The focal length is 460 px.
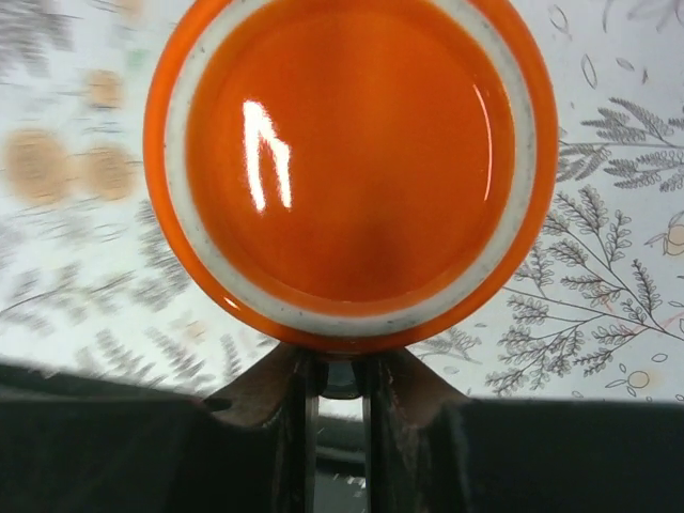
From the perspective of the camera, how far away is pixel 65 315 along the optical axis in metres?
0.26

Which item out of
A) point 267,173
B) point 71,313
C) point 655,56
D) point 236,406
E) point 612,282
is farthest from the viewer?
point 71,313

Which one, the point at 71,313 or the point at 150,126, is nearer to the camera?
the point at 150,126

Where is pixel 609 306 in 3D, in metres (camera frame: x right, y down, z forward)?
(0.122, 0.023, 0.209)

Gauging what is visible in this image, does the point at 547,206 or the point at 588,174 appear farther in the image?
the point at 588,174

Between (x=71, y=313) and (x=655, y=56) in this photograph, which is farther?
(x=71, y=313)

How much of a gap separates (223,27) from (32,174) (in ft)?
0.69

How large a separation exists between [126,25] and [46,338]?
175 millimetres

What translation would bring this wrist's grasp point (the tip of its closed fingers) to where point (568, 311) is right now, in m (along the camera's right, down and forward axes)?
(0.105, 0.006, 0.063)

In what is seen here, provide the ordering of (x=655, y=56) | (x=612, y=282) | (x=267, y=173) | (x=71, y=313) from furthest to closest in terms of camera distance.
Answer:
(x=71, y=313)
(x=612, y=282)
(x=655, y=56)
(x=267, y=173)

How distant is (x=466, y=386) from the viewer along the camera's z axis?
22.9 cm

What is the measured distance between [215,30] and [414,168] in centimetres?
4.4

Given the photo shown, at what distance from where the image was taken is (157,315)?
0.25m

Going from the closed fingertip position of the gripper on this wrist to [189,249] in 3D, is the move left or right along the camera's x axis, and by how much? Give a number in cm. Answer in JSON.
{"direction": "left", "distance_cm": 3.0}

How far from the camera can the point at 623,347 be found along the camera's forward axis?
0.696 ft

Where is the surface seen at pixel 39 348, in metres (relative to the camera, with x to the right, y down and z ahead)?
(-0.175, 0.053, 0.264)

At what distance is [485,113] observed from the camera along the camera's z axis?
8.8 centimetres

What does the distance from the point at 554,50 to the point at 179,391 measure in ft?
0.82

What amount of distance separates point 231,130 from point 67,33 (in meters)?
0.19

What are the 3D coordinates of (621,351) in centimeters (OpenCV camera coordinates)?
(13.0, 4.4, 21.3)

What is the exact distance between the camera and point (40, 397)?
271 mm

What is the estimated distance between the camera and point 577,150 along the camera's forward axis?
19.6 centimetres

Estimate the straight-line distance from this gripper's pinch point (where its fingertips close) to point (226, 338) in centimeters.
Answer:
11.5

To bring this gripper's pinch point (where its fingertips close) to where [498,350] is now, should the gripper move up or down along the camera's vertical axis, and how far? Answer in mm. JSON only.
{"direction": "down", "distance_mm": 25}

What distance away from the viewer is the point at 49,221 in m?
0.24

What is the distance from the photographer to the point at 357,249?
0.09 m

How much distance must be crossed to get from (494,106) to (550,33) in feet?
0.43
